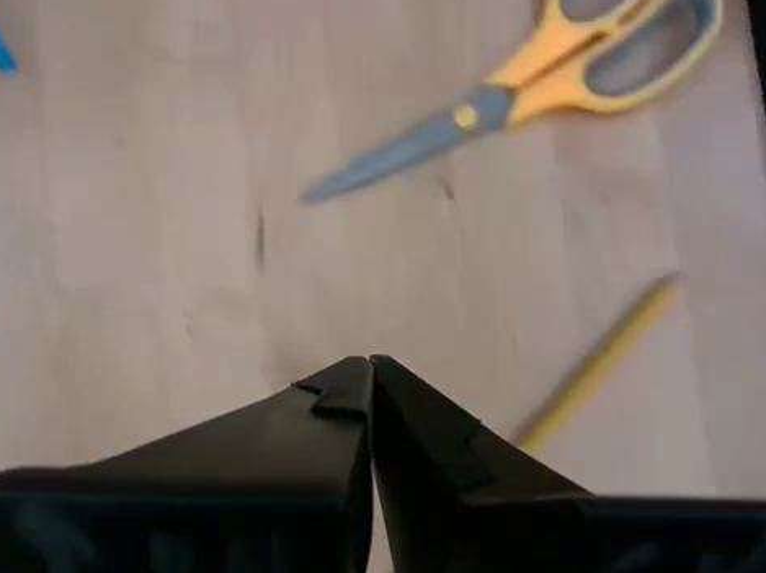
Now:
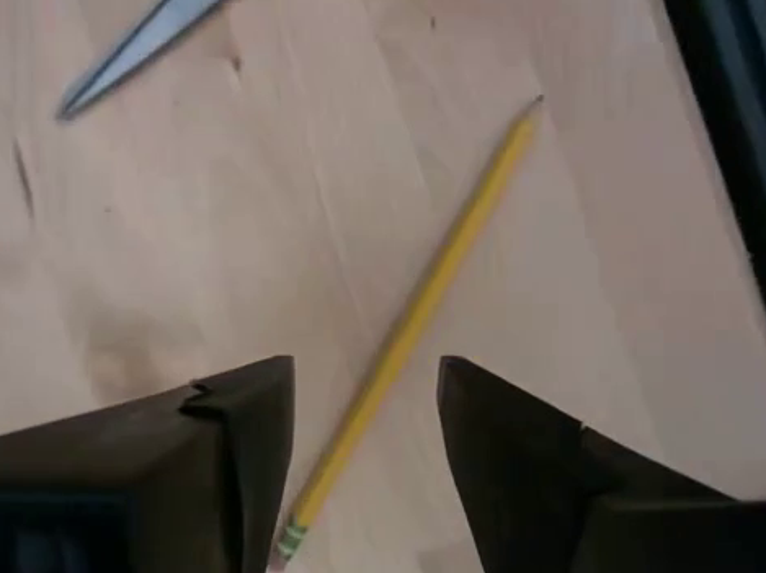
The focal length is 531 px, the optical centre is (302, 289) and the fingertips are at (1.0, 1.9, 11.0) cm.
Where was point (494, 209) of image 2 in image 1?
[629, 349]
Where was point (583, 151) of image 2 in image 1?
[705, 322]
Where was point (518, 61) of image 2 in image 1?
[666, 242]
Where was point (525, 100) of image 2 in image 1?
[666, 269]
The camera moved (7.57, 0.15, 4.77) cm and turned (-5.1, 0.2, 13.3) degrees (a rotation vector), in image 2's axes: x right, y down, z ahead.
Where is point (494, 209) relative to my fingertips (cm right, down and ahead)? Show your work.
Match in image 1: (629, 349)
Lens distortion: small
With the camera's turn undone = (629, 349) rotated by (5.1, -0.2, -13.3) degrees = (626, 226)
Disparity in x = 626 - 494 = 132 px
Pixels from centre = 626 - 302 = 324 px
Depth = (focal length * move right - pixels from centre * move ahead) / disparity = (531 * 7.57 - 324 * 4.77) / 132 = (4019.67 - 1545.48) / 132 = 2474.19 / 132 = 18.7 cm
Right of the camera = (x - centre x) * depth / focal length = (494 - 302) * 18.7 / 531 = 6.8 cm
Down from the camera = (y - centre y) * depth / focal length = (209 - 289) * 18.7 / 531 = -2.8 cm
From the fingertips = (right, down, depth) - fingertips = (6.8, -2.8, 18.7) - (1.0, 1.9, 11.0) = (5.8, -4.7, 7.7) cm
Between the fingers? no
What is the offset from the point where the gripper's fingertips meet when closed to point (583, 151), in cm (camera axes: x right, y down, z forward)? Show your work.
Match in image 1: (705, 322)
Lens distortion: small
With the camera's turn undone = (705, 322) rotated by (5.1, -0.2, -13.3) degrees = (696, 181)
Disparity in x = 696 - 583 = 113 px
Pixels from centre = 696 - 302 = 394 px
Depth = (focal length * move right - pixels from centre * move ahead) / disparity = (531 * 7.57 - 394 * 4.77) / 113 = (4019.67 - 1879.38) / 113 = 2140.29 / 113 = 18.9 cm
Right of the camera = (x - centre x) * depth / focal length = (583 - 302) * 18.9 / 531 = 10.0 cm
Down from the camera = (y - centre y) * depth / focal length = (151 - 289) * 18.9 / 531 = -4.9 cm
From the fingertips = (right, down, depth) - fingertips = (10.0, -4.9, 18.9) - (1.0, 1.9, 11.0) = (9.0, -6.8, 7.9) cm
Between the fingers? no
